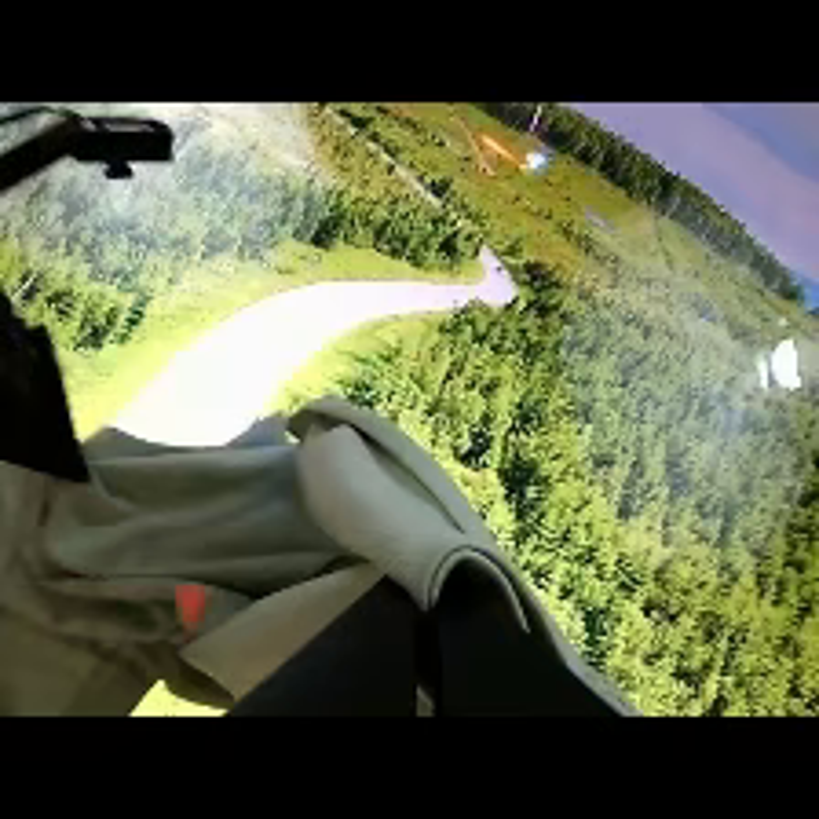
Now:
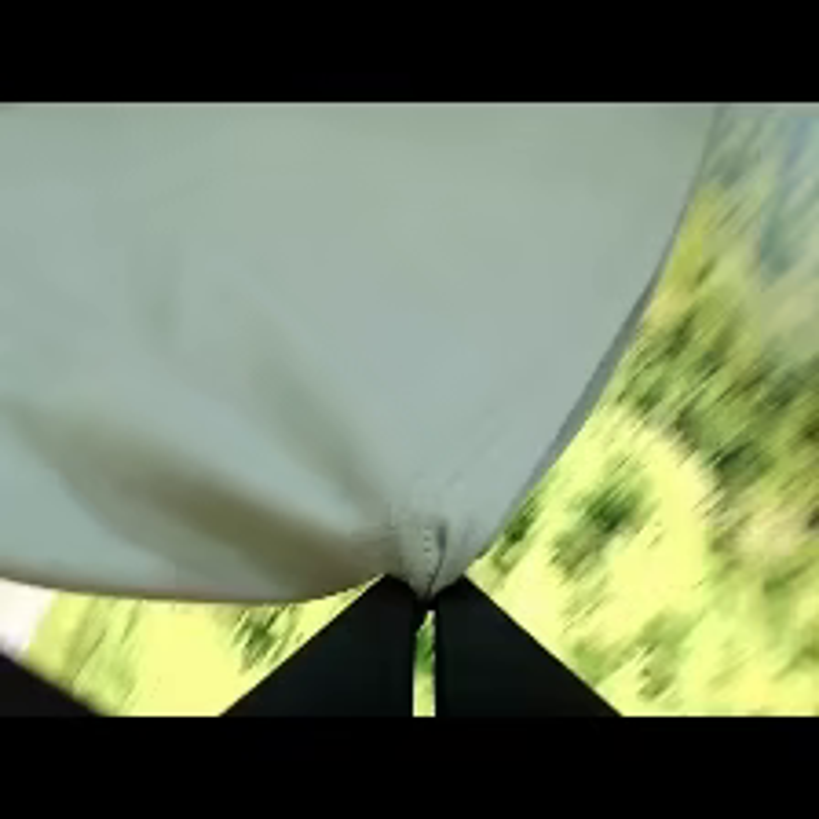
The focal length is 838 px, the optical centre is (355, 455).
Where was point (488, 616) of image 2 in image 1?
on the gripper
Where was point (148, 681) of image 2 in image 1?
out of view
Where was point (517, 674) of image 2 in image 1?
on the gripper
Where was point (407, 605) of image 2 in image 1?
on the gripper
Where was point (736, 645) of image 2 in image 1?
out of view
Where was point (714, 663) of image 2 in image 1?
out of view
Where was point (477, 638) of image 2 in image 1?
on the gripper
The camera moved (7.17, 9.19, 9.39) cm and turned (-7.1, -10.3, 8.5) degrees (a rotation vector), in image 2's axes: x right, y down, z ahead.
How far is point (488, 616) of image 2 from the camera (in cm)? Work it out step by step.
Same point in image 1: it moves with the camera, so can't triangulate
Depth by eye ≈ 13.5 cm
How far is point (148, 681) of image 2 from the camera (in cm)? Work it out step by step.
Same point in image 1: out of view, so can't triangulate
Depth by eye ≈ 46.1 cm
